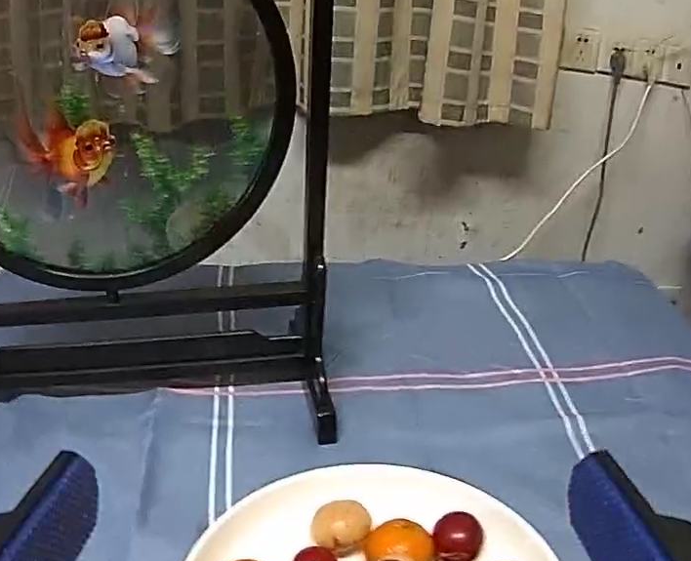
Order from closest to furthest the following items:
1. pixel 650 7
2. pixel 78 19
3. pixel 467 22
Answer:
pixel 78 19, pixel 467 22, pixel 650 7

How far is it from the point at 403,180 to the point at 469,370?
0.680 metres

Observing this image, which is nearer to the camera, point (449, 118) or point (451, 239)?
point (449, 118)

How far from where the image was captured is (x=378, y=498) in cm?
42.4

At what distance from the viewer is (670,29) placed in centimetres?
105.6

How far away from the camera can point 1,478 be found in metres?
0.421

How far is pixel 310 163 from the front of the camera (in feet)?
1.475

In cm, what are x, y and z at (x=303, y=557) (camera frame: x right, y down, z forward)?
(-2.7, 18.0, 36.1)

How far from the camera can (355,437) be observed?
50.5 cm

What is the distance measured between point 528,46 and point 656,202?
55.2 cm

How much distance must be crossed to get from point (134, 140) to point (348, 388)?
29.2cm

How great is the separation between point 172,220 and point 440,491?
29.1cm

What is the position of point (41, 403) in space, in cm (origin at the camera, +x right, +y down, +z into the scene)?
(-28.3, 11.5, 50.0)

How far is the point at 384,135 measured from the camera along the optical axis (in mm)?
1125

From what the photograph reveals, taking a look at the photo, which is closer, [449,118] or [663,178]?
[449,118]

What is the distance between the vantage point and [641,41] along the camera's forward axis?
3.499 ft

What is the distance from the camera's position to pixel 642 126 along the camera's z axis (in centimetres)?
115.3

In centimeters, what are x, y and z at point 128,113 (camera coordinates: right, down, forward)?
(-15.6, -12.1, 40.3)

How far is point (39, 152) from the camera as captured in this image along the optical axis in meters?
0.398

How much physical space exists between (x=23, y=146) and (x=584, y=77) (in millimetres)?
1052

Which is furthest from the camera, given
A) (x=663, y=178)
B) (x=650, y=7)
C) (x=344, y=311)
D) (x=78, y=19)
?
(x=663, y=178)

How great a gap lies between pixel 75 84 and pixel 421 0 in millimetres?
724

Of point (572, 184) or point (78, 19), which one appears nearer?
point (78, 19)
